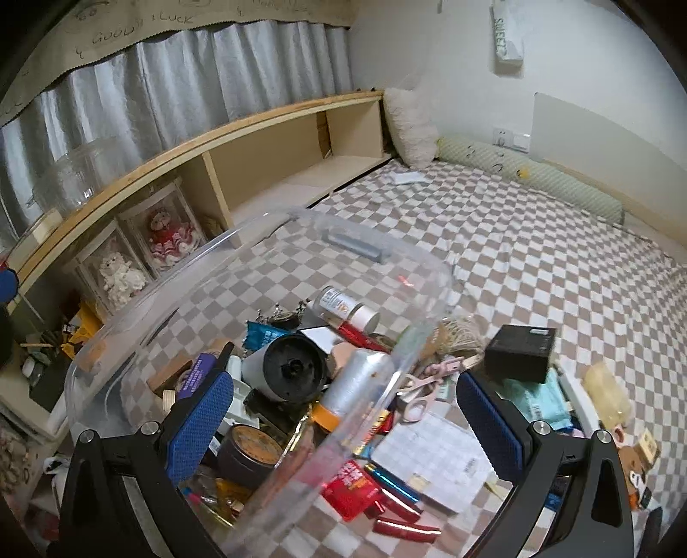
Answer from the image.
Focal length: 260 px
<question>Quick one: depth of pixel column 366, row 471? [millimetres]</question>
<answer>about 278 mm</answer>
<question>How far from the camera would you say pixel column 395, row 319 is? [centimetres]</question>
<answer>about 46.6 cm</answer>
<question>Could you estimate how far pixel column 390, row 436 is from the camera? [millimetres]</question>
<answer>about 309 mm</answer>
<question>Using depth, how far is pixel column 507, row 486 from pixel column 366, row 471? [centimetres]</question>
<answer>about 19.7 cm</answer>
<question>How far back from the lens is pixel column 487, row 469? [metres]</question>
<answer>about 0.244 m</answer>
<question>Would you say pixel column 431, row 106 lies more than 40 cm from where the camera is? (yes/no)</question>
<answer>yes</answer>
